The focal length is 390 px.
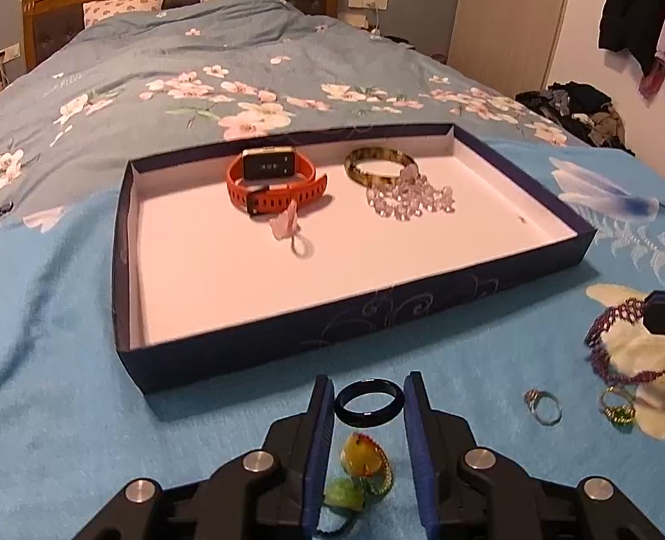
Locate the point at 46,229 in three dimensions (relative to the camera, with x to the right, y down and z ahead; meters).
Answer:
(-0.220, -0.033, 0.242)

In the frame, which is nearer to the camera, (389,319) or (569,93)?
(389,319)

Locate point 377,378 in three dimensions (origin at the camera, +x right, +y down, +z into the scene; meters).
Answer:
(0.020, 0.050, 0.177)

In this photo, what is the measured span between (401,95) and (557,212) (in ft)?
2.190

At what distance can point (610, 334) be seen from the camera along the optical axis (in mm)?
201

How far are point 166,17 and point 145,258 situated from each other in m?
1.791

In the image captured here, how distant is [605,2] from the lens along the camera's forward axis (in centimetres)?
109.3

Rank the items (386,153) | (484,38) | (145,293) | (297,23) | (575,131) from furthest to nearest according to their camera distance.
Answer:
(484,38) → (297,23) → (575,131) → (386,153) → (145,293)

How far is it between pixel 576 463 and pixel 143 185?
32.9 cm

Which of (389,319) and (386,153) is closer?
(389,319)

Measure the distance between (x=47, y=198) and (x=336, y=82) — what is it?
71.5cm

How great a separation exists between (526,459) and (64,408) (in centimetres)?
21.4

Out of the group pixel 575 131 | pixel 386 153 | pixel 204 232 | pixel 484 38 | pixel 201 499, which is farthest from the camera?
pixel 484 38

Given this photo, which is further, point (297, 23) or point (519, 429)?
point (297, 23)

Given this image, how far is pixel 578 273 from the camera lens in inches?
9.57

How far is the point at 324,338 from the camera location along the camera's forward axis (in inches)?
7.18

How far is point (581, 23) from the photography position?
1.347 meters

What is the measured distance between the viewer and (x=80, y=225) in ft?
0.796

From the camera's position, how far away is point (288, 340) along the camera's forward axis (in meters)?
0.173

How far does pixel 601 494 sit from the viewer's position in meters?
0.056

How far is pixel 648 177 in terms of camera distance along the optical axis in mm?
417

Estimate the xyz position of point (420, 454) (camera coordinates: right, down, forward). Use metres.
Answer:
(0.020, 0.043, 0.084)

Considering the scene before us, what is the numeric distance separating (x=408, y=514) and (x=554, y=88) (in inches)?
74.67
